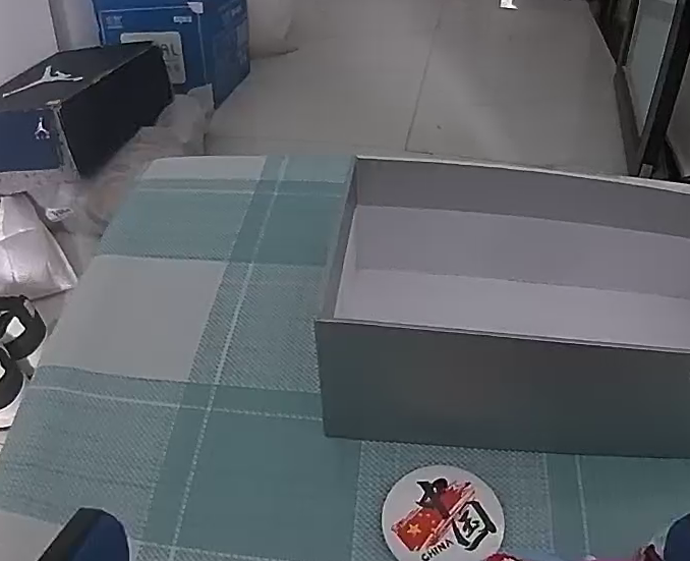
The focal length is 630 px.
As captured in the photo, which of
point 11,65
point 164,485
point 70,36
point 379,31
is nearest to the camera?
point 164,485

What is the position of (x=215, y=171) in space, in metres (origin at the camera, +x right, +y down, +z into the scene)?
(-0.078, -0.066, 0.368)

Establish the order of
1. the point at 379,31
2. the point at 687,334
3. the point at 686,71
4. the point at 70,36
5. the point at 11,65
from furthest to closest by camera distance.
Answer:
the point at 379,31 → the point at 70,36 → the point at 11,65 → the point at 686,71 → the point at 687,334

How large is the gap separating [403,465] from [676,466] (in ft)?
0.36

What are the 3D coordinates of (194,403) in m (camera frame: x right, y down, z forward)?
(-0.061, 0.049, 0.245)

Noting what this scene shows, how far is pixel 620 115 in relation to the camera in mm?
1367

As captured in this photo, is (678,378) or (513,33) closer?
(678,378)

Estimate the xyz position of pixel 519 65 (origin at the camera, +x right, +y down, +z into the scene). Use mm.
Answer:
(459, -589, 1584)

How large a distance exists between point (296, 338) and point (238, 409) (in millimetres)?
44

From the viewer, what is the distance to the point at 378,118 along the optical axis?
1333 mm

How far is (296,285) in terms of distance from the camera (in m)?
0.29

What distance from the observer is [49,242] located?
36.87 inches

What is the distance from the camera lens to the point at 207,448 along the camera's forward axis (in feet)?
0.75

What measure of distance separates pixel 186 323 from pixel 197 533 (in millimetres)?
103

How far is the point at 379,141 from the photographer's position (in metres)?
1.25

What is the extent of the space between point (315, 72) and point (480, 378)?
1.44 meters

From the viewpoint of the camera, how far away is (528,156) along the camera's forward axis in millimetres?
1217

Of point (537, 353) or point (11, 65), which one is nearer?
point (537, 353)

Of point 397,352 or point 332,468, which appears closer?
point 397,352

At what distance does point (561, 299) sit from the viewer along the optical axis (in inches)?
11.05

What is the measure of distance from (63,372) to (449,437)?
0.549ft

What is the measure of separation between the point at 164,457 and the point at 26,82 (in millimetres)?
1008

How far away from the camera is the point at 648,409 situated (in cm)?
19.9
